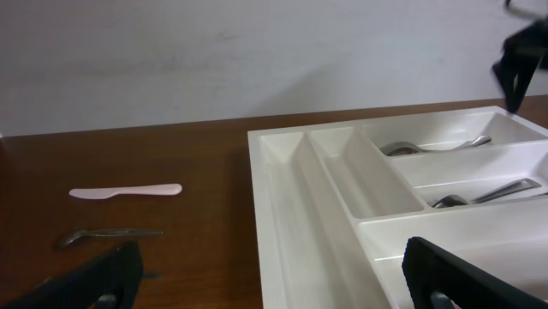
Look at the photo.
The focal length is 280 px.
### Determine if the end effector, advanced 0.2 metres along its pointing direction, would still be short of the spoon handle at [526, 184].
yes

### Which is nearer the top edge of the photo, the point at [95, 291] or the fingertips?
the fingertips

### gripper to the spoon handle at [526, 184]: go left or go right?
right

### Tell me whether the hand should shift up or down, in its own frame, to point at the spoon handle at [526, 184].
down

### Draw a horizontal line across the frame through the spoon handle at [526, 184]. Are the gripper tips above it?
no

